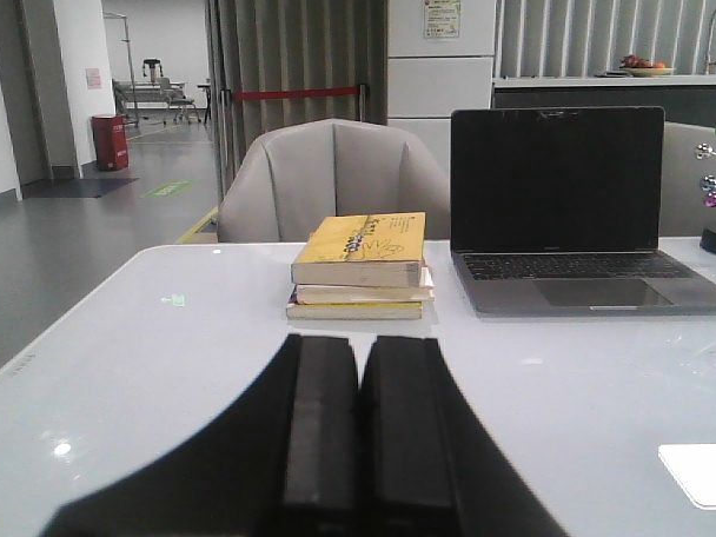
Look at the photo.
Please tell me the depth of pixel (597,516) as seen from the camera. 0.37 meters.
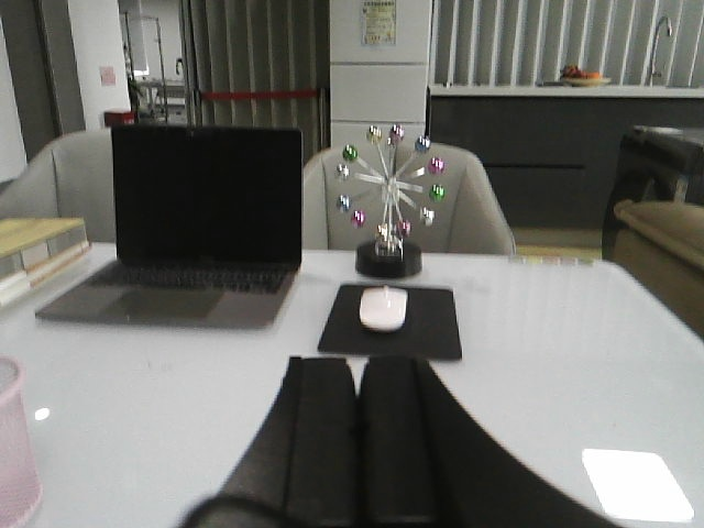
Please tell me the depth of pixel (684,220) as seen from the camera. 1.39 meters.
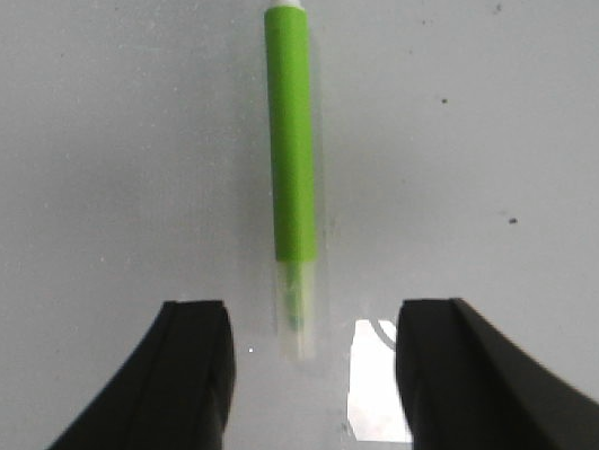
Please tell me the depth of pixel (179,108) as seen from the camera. 0.22 meters.
